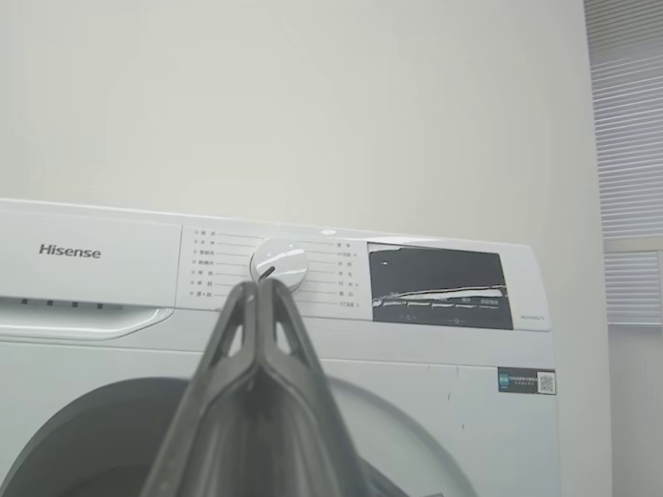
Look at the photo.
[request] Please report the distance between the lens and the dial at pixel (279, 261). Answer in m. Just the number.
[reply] 0.461
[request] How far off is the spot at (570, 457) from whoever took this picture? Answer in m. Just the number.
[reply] 1.230
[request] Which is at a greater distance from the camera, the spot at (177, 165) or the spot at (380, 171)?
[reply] spot at (380, 171)
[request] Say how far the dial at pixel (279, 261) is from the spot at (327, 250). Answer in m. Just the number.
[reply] 0.060
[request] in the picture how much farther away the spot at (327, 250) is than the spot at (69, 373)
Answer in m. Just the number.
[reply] 0.107
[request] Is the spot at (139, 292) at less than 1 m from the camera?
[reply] Yep.
